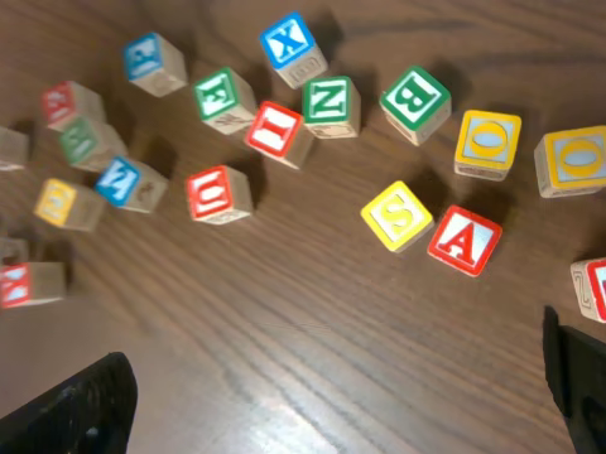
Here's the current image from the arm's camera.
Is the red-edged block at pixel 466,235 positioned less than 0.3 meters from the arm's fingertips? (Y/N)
Y
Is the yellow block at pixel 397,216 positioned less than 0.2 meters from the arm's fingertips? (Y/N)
Y
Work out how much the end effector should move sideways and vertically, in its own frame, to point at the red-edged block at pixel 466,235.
0.073 meters to the right, 0.023 meters down
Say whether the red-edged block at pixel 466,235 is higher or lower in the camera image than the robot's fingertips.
higher
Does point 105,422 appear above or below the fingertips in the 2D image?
below
